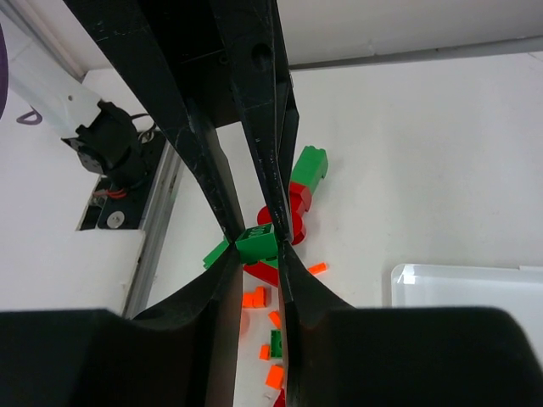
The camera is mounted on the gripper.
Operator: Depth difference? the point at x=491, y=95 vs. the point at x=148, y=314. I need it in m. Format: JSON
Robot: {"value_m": 0.449}
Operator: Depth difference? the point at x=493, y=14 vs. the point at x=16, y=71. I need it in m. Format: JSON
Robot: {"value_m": 0.236}
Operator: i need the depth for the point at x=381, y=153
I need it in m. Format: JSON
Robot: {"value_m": 0.507}
